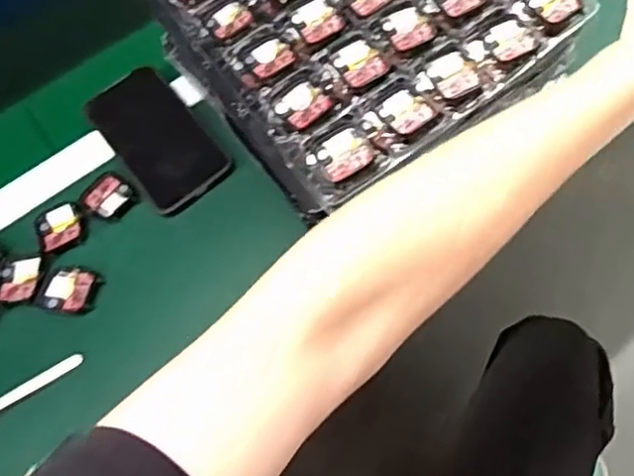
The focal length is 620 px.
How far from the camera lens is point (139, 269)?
59.5 centimetres

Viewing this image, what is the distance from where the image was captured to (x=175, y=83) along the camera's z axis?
26.09 inches

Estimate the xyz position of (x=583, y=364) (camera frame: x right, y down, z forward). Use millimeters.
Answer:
(297, 140, 667)

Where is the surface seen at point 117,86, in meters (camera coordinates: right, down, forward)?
(-0.196, -0.159, 0.669)

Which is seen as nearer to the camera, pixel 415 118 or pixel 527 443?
pixel 415 118

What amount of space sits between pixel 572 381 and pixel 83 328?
47.2 cm

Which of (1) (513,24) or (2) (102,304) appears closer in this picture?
(1) (513,24)

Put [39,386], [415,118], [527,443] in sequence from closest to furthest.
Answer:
[415,118] → [39,386] → [527,443]

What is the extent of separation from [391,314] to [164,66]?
0.46 m

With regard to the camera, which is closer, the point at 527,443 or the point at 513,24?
the point at 513,24

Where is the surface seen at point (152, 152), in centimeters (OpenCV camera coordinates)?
(-15.0, -8.7, 63.1)

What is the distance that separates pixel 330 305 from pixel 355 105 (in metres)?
0.21

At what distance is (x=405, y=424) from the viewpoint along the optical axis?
3.871 ft

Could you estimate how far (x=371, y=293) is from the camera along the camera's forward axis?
0.30 m

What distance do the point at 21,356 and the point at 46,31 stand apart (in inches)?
23.51

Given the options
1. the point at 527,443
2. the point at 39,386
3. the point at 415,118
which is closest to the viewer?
the point at 415,118

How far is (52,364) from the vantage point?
58.1cm

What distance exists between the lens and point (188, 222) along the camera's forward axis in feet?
1.97

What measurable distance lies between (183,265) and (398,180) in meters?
0.31

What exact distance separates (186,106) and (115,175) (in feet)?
0.30

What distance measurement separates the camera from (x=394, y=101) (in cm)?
44.1

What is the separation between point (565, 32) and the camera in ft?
1.42

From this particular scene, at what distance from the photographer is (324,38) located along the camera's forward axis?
0.48 metres
